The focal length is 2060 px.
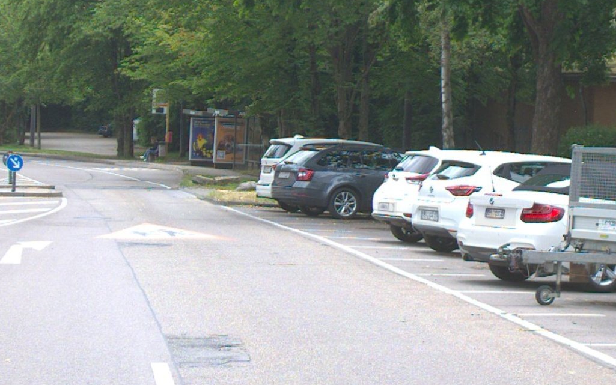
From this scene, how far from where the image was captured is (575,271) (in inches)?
791

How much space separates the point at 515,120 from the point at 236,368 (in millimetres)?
66650

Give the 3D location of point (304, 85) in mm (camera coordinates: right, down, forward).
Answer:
(-99, -3538, 68776)

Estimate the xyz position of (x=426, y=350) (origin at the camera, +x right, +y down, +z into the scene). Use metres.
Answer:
(0.88, 1.17, 15.49)

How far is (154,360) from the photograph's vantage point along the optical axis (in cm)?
1423

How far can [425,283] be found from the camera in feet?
74.6

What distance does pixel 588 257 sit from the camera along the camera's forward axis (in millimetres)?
19965

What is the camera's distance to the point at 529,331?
17.3 meters

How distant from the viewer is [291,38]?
59.3 metres

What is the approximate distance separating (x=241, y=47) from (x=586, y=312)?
49721mm

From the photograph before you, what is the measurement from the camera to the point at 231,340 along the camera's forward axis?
15.7 metres

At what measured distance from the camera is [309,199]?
40713 millimetres

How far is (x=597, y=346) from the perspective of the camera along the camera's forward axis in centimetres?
1613

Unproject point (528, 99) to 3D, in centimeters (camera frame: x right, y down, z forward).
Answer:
(727, -305, 6839)
